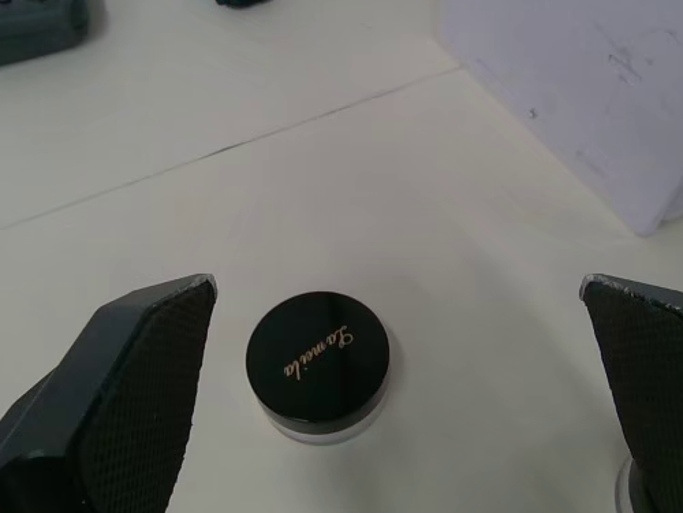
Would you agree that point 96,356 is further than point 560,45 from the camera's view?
No

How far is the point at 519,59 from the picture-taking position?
285 millimetres

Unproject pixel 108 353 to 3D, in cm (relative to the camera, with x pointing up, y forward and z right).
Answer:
(-1.2, 6.7, -2.9)

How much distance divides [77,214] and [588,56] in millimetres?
265

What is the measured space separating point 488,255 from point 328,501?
0.428 ft

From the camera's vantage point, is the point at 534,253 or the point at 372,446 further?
the point at 534,253

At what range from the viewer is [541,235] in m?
0.258

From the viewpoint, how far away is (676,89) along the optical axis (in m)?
0.202

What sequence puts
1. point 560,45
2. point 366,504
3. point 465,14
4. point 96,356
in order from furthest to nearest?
point 465,14, point 560,45, point 366,504, point 96,356

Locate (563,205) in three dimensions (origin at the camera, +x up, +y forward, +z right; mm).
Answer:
(26, 269, 112)

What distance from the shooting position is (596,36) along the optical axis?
0.750 feet

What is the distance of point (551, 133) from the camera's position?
286 millimetres

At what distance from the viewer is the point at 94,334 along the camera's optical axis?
71 mm

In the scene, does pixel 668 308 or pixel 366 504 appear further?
pixel 366 504

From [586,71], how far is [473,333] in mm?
131

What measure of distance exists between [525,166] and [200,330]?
0.779ft

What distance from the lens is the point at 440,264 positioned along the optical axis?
0.825 ft

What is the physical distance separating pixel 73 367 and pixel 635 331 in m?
0.080

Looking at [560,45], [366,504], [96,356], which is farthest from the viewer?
[560,45]

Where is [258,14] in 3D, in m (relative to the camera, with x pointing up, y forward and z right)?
(0.179, 0.394, -0.062)

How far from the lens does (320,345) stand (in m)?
0.202

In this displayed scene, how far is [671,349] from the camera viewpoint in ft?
0.241

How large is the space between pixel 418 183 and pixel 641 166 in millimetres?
105
